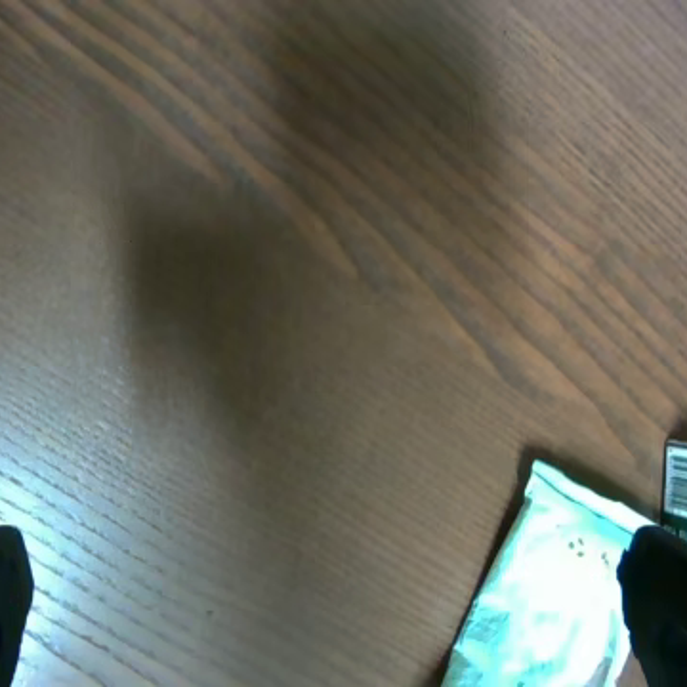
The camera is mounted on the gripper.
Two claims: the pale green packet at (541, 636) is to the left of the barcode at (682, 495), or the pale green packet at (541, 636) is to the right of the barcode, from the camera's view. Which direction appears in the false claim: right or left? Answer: Right
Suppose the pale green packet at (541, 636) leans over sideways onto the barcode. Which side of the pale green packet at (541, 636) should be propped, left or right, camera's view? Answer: Right
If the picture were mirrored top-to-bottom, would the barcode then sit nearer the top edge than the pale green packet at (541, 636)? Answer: No
